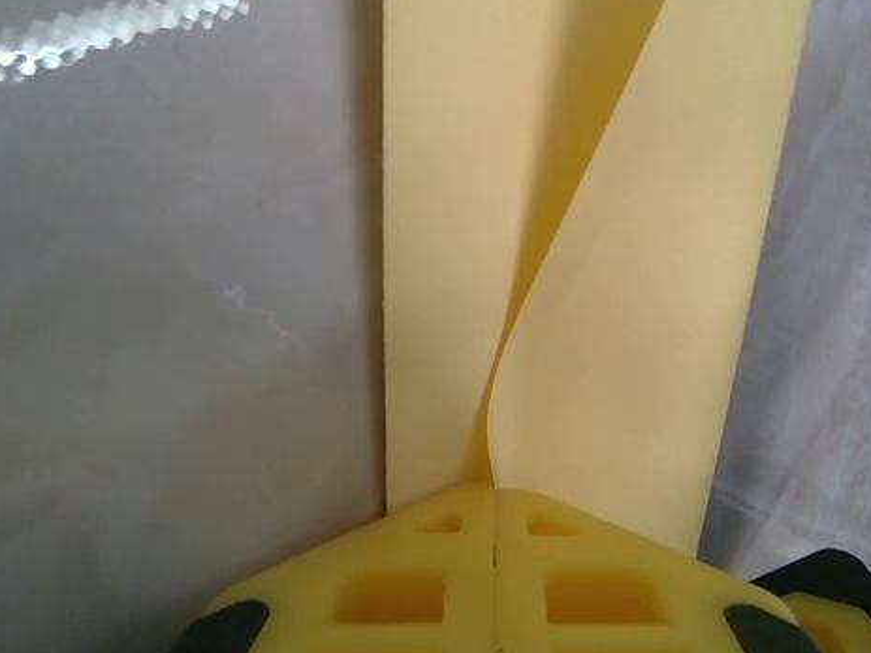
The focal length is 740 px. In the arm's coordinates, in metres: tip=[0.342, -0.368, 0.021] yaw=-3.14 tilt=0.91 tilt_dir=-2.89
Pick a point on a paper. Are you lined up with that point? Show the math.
Paper: pixel (587, 89)
Where the gripper would land if lowered vertically: (472, 513)
Gap right in the picture ≈ 0.014 m
Gap up in the picture ≈ 0.053 m
Picture right, in the arm's axes = (cos(yaw), sin(yaw)) = (cos(-3.14), sin(-3.14)) = (-1.000, -0.002)
Picture up, in the arm's axes = (-sin(yaw), cos(yaw)) = (0.002, -1.000)
Move = gap right × picture right + gap up × picture up = 0.014 × (-1.000, -0.002) + 0.053 × (0.002, -1.000) = (-0.014, -0.053) m
Target = tip + move = (0.342, -0.368) + (-0.014, -0.053) = (0.328, -0.421) m
Distance to move = √((-0.014)² + (-0.053)²) = 0.055 m
Lined up (within 0.02 m)? 0.055 ≥ 0.02, so no
